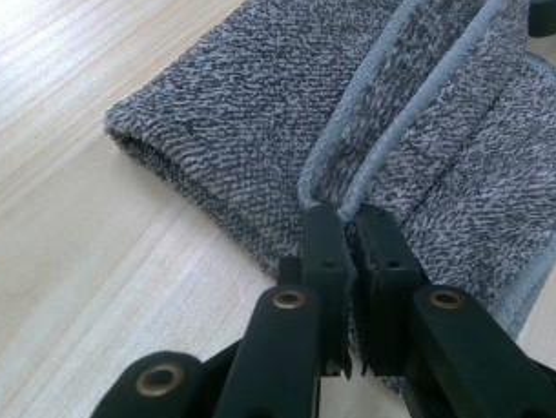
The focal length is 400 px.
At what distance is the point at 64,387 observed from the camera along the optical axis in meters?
0.108

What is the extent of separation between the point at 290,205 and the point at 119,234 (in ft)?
0.192

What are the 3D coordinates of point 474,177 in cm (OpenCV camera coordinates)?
(6.2, -1.0, 12.0)

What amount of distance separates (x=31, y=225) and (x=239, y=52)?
0.277 feet

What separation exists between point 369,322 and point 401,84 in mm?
85

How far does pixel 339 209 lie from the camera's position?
0.104 meters

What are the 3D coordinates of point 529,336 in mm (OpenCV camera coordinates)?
(75, 38, 112)

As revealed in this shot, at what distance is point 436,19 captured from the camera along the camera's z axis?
145mm

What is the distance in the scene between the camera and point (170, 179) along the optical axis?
0.129 meters

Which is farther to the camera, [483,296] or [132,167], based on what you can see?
[132,167]

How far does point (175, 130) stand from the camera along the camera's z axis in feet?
0.349

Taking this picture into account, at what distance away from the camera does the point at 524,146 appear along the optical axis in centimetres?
13.2

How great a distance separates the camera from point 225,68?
0.396 feet

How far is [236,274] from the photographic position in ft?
0.400

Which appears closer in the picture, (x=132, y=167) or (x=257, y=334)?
(x=257, y=334)

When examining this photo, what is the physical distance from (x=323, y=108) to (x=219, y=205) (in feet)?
0.145

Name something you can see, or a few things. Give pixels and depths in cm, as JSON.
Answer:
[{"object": "folded cloth", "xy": [265, 94], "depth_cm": 11.9}]

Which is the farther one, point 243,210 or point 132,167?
point 132,167
